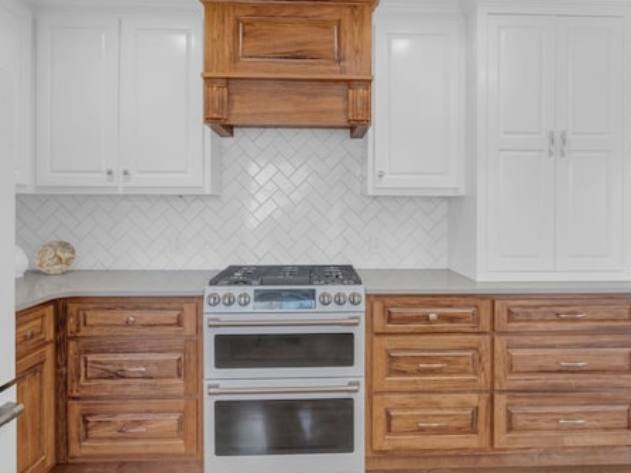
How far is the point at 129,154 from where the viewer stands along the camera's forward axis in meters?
2.70

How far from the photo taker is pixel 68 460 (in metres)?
2.45

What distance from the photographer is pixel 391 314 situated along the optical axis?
95.8 inches

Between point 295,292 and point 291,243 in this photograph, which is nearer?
point 295,292

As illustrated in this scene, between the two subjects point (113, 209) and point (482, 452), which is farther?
point (113, 209)

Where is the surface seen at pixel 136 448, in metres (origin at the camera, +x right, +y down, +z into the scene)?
(-0.86, 1.01, 2.44)

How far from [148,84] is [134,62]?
0.14 m

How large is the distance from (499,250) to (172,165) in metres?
1.83

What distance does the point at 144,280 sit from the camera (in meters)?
2.69

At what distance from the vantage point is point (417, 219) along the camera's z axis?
3083 millimetres

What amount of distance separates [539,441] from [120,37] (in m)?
3.02

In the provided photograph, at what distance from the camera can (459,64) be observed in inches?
106

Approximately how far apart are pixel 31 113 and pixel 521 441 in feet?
9.96

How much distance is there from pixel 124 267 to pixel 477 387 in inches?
84.0

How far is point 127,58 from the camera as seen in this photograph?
8.71 ft

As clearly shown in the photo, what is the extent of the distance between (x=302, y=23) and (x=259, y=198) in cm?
106

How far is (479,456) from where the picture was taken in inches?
99.2

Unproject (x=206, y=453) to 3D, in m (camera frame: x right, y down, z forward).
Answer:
(-0.51, 1.03, 2.41)

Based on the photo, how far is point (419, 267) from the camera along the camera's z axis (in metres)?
3.09

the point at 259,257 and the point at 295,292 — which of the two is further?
the point at 259,257

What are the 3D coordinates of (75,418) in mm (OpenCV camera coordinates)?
(-1145, 866, 2433)
